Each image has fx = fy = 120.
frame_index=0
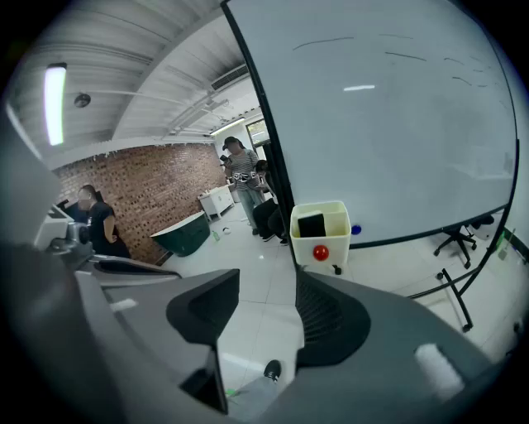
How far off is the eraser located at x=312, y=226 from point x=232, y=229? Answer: Approx. 2351 millimeters.
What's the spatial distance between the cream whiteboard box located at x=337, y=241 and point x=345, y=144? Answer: Approx. 191 millimeters.
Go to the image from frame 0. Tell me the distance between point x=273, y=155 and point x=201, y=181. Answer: Approx. 3462 millimeters.
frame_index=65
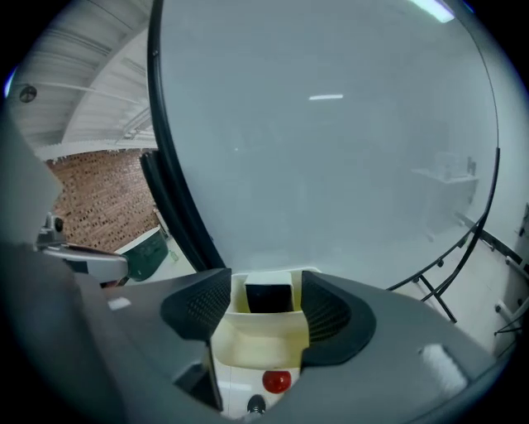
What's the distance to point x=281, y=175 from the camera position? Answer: Approx. 94 millimeters.
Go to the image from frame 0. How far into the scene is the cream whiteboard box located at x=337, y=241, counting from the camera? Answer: Approx. 207 millimeters.
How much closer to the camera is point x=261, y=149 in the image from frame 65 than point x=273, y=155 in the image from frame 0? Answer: 176 millimeters.
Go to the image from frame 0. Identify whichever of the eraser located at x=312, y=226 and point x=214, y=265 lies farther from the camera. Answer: Point x=214, y=265.
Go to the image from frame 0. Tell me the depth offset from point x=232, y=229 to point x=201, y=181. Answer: Approx. 710 millimeters.
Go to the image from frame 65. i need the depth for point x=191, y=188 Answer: Approx. 102 millimeters.
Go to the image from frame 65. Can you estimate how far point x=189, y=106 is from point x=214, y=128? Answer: Approx. 32 millimeters.
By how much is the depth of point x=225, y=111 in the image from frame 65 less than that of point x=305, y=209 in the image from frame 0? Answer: 218 millimeters.
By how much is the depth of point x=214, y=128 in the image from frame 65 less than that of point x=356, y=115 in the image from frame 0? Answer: 93 millimeters.
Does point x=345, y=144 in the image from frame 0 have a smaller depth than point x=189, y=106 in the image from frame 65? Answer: Nope.
